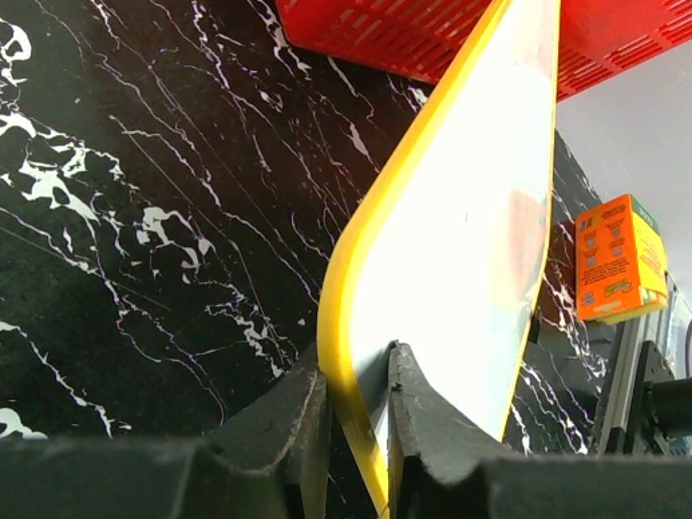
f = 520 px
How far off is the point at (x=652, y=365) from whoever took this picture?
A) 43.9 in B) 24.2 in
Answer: B) 24.2 in
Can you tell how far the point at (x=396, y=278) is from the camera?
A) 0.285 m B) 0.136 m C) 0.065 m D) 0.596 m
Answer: B) 0.136 m
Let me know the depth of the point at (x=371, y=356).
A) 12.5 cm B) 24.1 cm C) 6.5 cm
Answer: A) 12.5 cm
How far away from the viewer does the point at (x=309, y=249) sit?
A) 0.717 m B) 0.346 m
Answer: B) 0.346 m
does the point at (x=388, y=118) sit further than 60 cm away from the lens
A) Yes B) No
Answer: B) No
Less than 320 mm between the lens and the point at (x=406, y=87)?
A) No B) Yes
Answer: A) No
